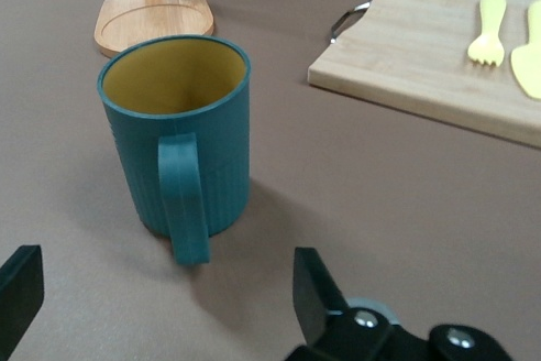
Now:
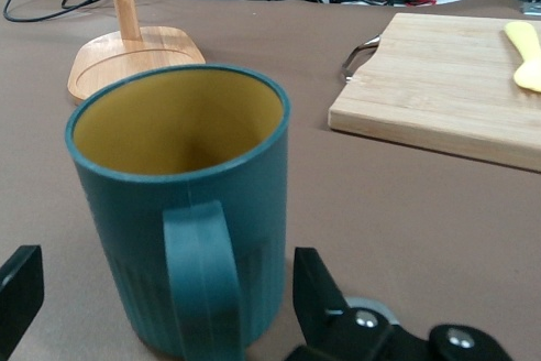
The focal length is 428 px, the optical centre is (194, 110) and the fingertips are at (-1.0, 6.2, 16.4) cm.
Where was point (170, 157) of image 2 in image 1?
[168, 102]
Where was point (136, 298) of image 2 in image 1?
[142, 195]
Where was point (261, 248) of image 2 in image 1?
[224, 166]
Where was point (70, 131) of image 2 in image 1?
[101, 82]
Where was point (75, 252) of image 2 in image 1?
[100, 168]
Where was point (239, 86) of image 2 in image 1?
[220, 53]
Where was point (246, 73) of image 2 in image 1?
[226, 44]
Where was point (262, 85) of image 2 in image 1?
[235, 53]
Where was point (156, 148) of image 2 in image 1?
[159, 95]
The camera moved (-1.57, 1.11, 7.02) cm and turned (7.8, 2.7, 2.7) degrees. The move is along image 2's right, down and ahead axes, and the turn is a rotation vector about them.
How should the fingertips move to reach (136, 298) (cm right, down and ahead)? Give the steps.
In image 1: (142, 195)
Lens distortion: small
Corrected for the turn = (142, 195) rotated by (-7.8, -2.7, -2.7) degrees = (125, 261)
Shift in y = 261 - 298 = -37 px
Pixels from centre = 261 - 110 = 151 px
Depth = (focal length * move down - pixels from centre * move ahead) / shift = (428 * 1.11 - 151 * 7.02) / (-37) = (475.08 - 1060.02) / (-37) = -584.94 / (-37) = 15.8 cm
Right of the camera = (x - centre x) * depth / focal length = (136 - 194) * 15.8 / 428 = -2.1 cm
Down from the camera = (y - centre y) * depth / focal length = (298 - 110) * 15.8 / 428 = 6.9 cm
Offset = (right, down, depth) - fingertips = (-2.1, 6.9, 15.8) - (-1.0, 6.2, 16.4) = (-1.1, 0.7, -0.6) cm
Would the fingertips close on that exact spot? yes
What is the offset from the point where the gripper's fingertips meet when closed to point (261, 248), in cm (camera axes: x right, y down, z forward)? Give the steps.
In image 1: (224, 166)
Lens distortion: small
Corrected for the turn = (224, 166) rotated by (-7.8, -2.7, -2.7) degrees = (208, 225)
Shift in x = 208 - 261 = -53 px
Pixels from centre = 208 - 194 = 14 px
Depth = (focal length * move right - pixels from centre * move ahead) / shift = (428 * (-1.57) - 14 * 7.02) / (-53) = (-671.96 - 98.28) / (-53) = -770.24 / (-53) = 14.5 cm
Right of the camera = (x - centre x) * depth / focal length = (261 - 194) * 14.5 / 428 = 2.3 cm
Down from the camera = (y - centre y) * depth / focal length = (248 - 110) * 14.5 / 428 = 4.7 cm
Offset = (right, down, depth) - fingertips = (2.3, 4.7, 14.5) - (-1.0, 6.2, 16.4) = (3.3, -1.5, -1.9) cm
Would the fingertips close on that exact spot? maybe
